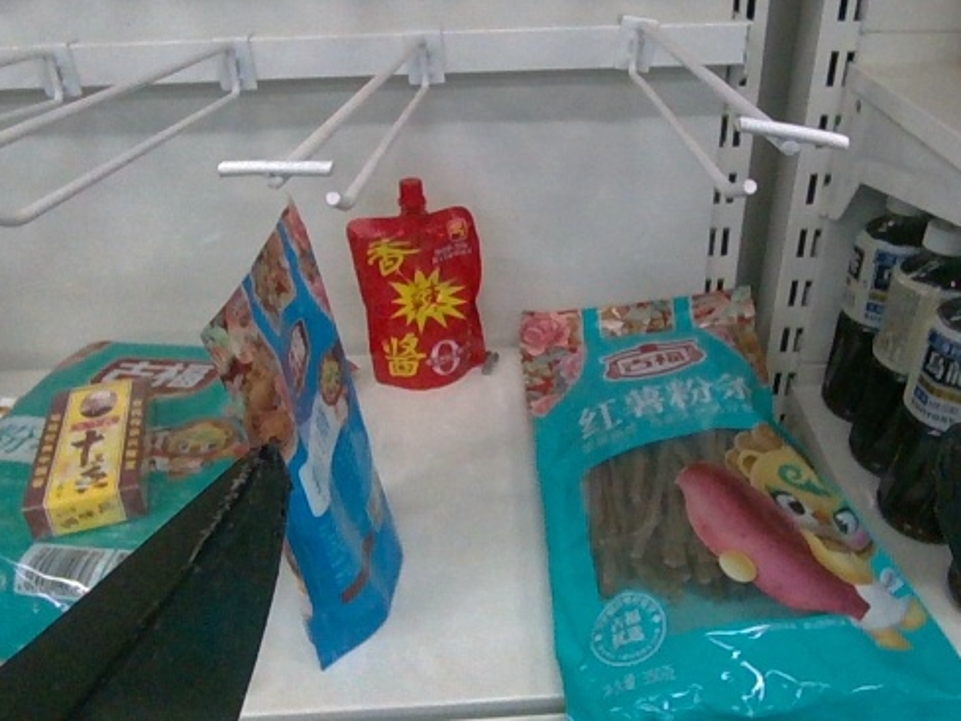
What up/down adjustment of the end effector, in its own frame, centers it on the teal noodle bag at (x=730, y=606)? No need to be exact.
down 11 inches
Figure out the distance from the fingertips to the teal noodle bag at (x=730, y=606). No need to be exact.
roughly 14 inches
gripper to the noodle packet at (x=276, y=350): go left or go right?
left
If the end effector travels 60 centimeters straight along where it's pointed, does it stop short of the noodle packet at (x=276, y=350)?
no
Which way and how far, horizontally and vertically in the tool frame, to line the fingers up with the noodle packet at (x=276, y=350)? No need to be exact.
left 5 inches and down 6 inches
